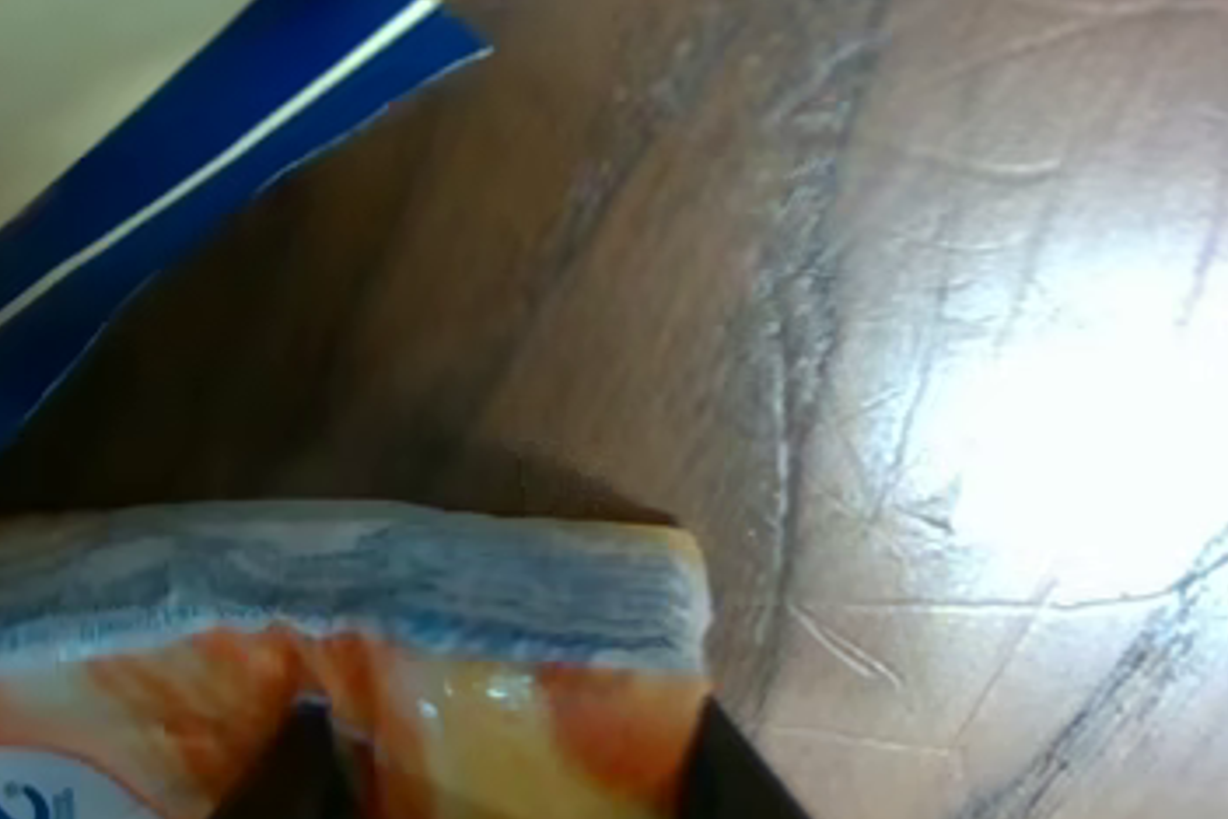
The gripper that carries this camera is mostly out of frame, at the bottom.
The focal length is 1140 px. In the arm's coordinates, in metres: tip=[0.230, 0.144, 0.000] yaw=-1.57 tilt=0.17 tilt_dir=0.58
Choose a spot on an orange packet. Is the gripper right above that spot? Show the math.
Orange packet: pixel (502, 638)
Going straight down, the gripper lands at: (487, 806)
Offset right in the image: about 0.002 m
Offset up in the image: about 0.020 m
Image right, in the arm's axes = (cos(yaw), sin(yaw)) = (cos(-1.57), sin(-1.57)) = (0.001, -1.000)
Image up, in the arm's axes = (-sin(yaw), cos(yaw)) = (1.000, 0.001)
Move = offset right * image right + offset up * image up = 0.002 * (0.001, -1.000) + 0.020 * (1.000, 0.001) = (0.020, -0.002) m
Goal = tip + move = (0.230, 0.144) + (0.020, -0.002) = (0.250, 0.142) m
Distance to move = sqrt(0.020^2 + (-0.002)^2) = 0.02010 m
Lined up (within 0.02 m)? 0.02010 >= 0.02, so no
